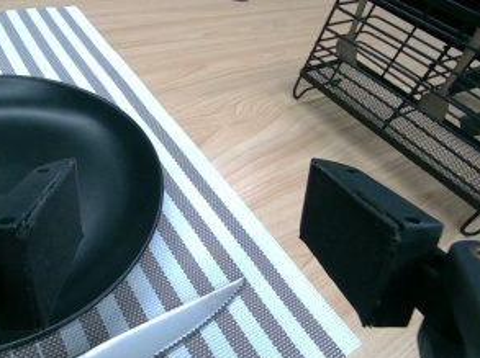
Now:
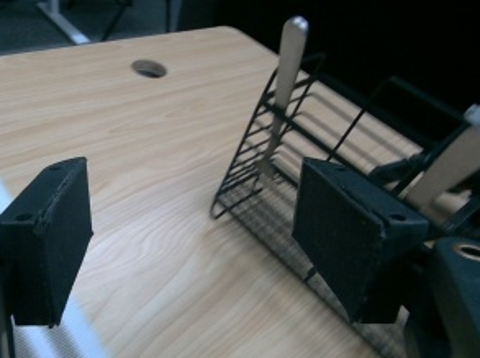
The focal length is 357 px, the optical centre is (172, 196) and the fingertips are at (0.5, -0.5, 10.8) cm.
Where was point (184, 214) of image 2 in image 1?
[269, 93]
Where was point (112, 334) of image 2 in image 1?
[215, 155]
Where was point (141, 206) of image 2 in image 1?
[234, 83]
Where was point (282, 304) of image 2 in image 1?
[357, 159]
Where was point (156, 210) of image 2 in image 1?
[246, 87]
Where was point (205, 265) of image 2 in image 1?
[289, 126]
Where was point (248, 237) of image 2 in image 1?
[329, 111]
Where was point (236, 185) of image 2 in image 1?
[320, 67]
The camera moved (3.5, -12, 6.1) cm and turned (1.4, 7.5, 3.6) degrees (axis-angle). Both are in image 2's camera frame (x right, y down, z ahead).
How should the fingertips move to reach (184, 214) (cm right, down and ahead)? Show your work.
In image 1: (269, 93)
Lens distortion: small
Corrected for the turn = (269, 93) rotated by (-1.4, -7.5, -3.6) degrees = (214, 101)
Parallax in y = 101 - 214 = -113 px
Pixels from centre = 101 - 196 = -95 px
Depth = (focal length · move down - pixels from centre · move ahead) / parallax = (357 · (-12) - (-95) · 6.1) / (-113) = (-4284 - (-579.5)) / (-113) = -3704.5 / (-113) = 32.8 cm
Right of the camera = (x - centre x) · depth / focal length = (184 - 172) · 32.8 / 357 = 1.1 cm
Down from the camera = (y - centre y) · depth / focal length = (214 - 196) · 32.8 / 357 = 1.7 cm
Offset = (right, down, depth) - fingertips = (1.1, 1.7, 32.8) - (0.5, -0.5, 10.8) = (0.6, 2.2, 22.0) cm
Is that point where the fingertips would close? no
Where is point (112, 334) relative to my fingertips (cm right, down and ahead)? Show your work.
In image 1: (215, 155)
Lens distortion: small
Corrected for the turn = (215, 155) rotated by (-1.4, -7.5, -3.6) degrees = (166, 163)
Parallax in y = 163 - 334 = -171 px
Pixels from centre = 163 - 196 = -33 px
Depth = (focal length · move down - pixels from centre · move ahead) / parallax = (357 · (-12) - (-33) · 6.1) / (-171) = (-4284 - (-201.3)) / (-171) = -4082.7 / (-171) = 23.9 cm
Right of the camera = (x - centre x) · depth / focal length = (112 - 172) · 23.9 / 357 = -4.0 cm
Down from the camera = (y - centre y) · depth / focal length = (334 - 196) · 23.9 / 357 = 9.2 cm
Offset = (right, down, depth) - fingertips = (-4.0, 9.2, 23.9) - (0.5, -0.5, 10.8) = (-4.5, 9.7, 13.1) cm
Is that point where the fingertips would close? no
